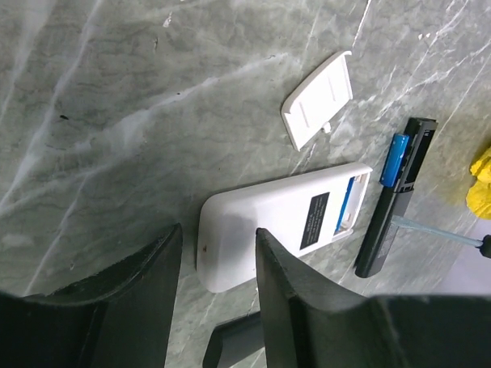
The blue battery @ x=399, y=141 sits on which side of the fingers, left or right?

right

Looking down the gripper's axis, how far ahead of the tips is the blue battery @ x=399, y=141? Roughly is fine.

roughly 11 cm

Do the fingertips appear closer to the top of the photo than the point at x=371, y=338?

yes

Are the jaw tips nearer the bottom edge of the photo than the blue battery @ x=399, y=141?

yes

